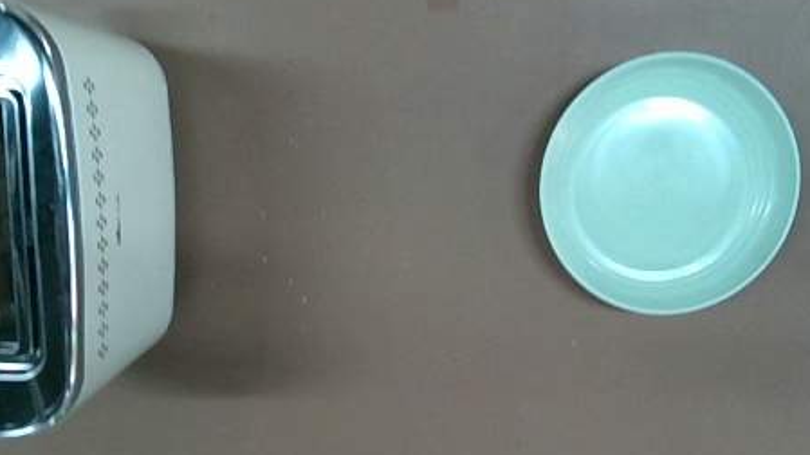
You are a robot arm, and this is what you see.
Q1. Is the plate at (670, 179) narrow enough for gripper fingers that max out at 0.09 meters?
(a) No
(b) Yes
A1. (a) No

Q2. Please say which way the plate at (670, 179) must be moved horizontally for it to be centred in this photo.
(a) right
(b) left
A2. (b) left

